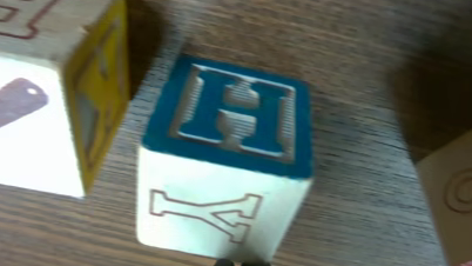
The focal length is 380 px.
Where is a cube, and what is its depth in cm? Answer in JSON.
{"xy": [224, 164], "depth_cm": 6.7}
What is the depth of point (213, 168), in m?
0.067
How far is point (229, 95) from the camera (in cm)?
7.8
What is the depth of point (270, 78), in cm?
8.4
